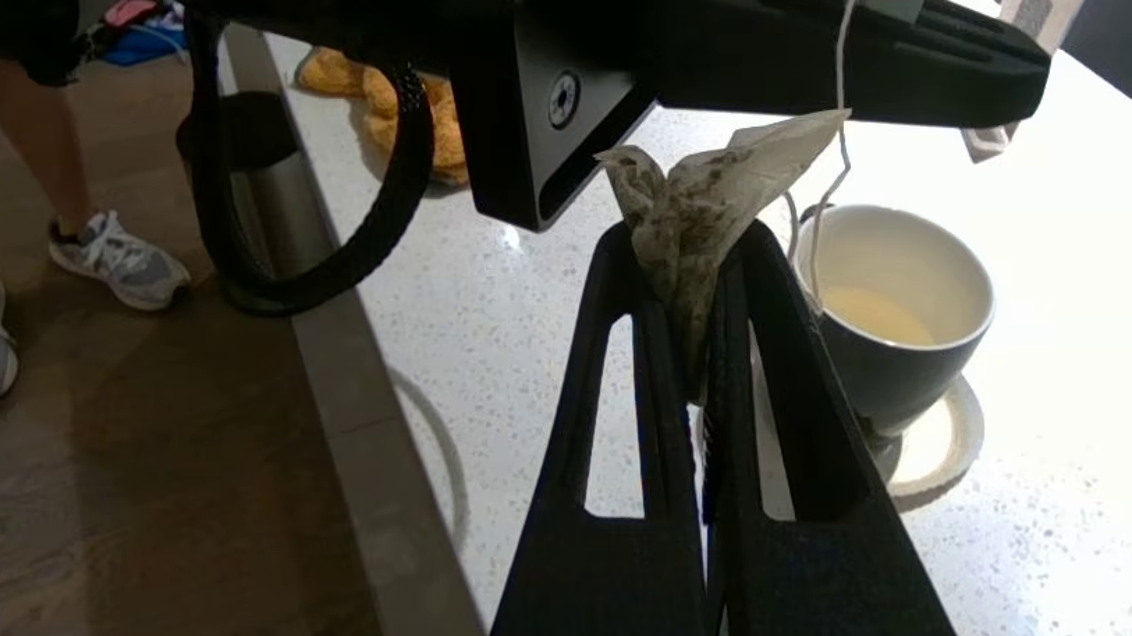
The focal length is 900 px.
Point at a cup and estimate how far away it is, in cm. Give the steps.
Pixel: (902, 297)
Edge pixels: (865, 206), (941, 396)
Apparent size = √((941 - 865)² + (396 - 206)²) = 205 px
Physical size ≈ 9.4 cm
Distance from the camera = focal length × physical size / apparent size = 900 × 9.4 / 205 = 41.3 cm
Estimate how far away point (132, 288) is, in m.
1.533
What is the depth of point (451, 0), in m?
0.165
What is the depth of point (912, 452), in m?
0.441
